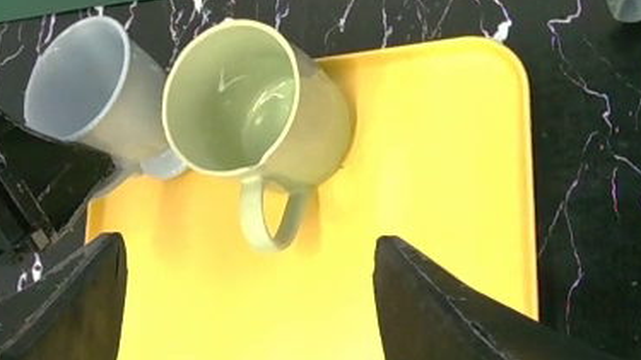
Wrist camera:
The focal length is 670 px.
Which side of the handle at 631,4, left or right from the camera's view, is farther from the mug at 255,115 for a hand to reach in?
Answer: Right.
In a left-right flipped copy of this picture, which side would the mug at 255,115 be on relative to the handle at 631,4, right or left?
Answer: Right.
